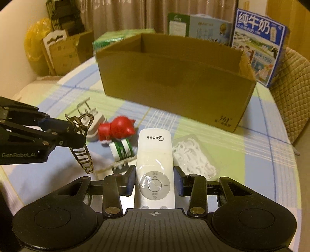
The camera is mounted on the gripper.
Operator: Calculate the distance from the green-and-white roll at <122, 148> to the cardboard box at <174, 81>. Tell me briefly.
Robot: 15.1 centimetres or so.
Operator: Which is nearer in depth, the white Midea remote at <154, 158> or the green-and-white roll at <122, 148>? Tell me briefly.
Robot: Should be the white Midea remote.
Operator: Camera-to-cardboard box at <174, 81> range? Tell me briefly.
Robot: Estimated at 25.3 centimetres.
